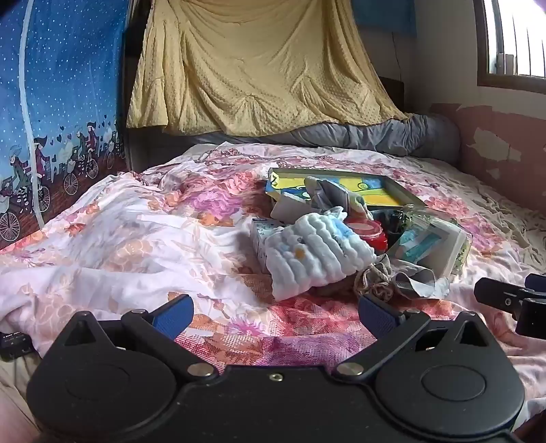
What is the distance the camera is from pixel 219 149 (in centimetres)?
101.7

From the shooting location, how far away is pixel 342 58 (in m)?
1.327

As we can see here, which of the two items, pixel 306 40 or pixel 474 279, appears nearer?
pixel 474 279

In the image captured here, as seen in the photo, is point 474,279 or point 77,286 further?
point 474,279

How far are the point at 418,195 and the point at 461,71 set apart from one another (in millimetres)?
1209

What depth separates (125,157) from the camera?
1.269m

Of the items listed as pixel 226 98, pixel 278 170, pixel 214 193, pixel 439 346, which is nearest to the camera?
pixel 439 346

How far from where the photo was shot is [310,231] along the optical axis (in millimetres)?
297

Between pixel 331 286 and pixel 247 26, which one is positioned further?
pixel 247 26

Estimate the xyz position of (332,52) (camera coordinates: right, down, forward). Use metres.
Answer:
(0.383, -1.231, 1.371)

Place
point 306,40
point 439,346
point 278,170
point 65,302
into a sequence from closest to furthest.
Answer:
point 439,346, point 65,302, point 278,170, point 306,40

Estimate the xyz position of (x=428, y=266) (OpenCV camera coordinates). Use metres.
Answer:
(0.220, 0.046, 0.318)

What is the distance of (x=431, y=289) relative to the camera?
255 millimetres

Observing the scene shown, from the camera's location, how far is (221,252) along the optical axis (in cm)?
36.6

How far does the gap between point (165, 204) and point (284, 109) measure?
3.311 ft

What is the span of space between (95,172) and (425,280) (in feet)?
4.276

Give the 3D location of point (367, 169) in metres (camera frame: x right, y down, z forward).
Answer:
(0.347, -0.246, 0.900)

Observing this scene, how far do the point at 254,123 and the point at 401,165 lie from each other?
76.2 centimetres

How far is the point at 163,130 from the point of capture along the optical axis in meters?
1.277

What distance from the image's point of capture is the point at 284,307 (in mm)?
261

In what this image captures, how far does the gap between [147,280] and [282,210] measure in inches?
9.94

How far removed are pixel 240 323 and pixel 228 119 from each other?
1.240m

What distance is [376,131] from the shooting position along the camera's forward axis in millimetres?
1240
